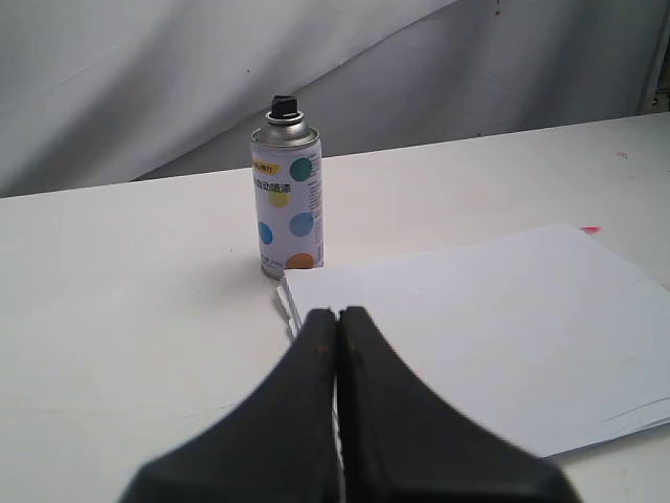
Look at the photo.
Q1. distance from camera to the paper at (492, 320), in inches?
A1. 16.3 inches.

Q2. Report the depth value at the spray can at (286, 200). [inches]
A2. 16.9 inches.

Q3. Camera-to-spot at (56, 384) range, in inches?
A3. 14.6 inches.

